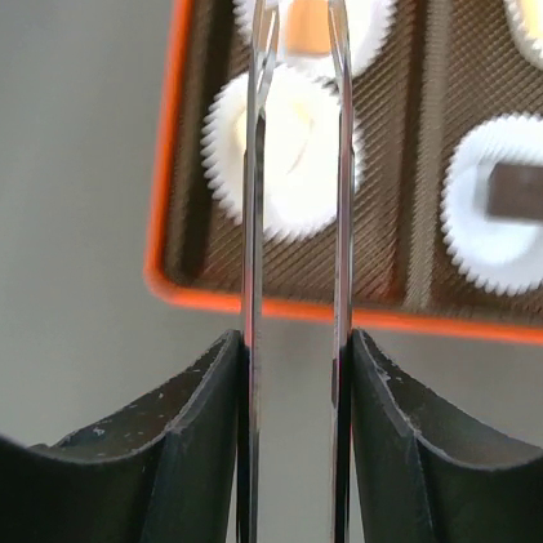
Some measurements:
**Sweeping your eyes left to right across the picture, which one do you see second, the dark chocolate at x=519, y=190 or the tan chocolate at x=306, y=30?**
the dark chocolate

**Someone told to hand over the left one of the tan chocolate at x=306, y=30 and the dark chocolate at x=519, y=190, as seen in this photo, gives the tan chocolate at x=306, y=30. Was that wrong?**
no

**With y pointing up, when moving the mouse from the dark chocolate at x=519, y=190 to the tan chocolate at x=306, y=30, is the vertical offset negative or positive?**
positive

**If someone viewed this photo upside down, would the tan chocolate at x=306, y=30 look lower than the dark chocolate at x=519, y=190 to them?**
yes

